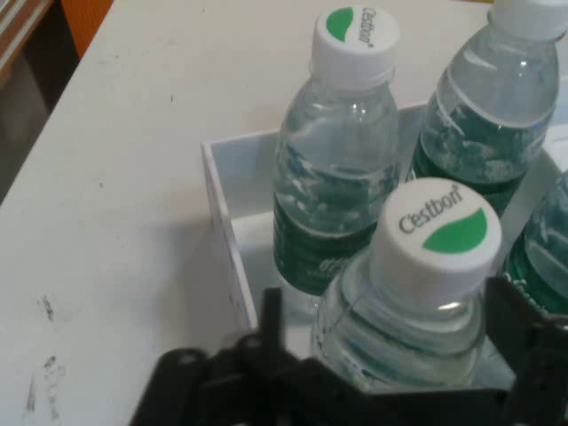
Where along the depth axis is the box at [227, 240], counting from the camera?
approx. 0.279 m
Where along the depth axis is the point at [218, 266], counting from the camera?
approx. 0.347 m
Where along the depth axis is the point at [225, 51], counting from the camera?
approx. 0.496 m
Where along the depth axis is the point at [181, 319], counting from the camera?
approx. 0.322 m
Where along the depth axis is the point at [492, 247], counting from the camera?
approx. 0.134 m
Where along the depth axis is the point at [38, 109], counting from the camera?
approx. 0.820 m
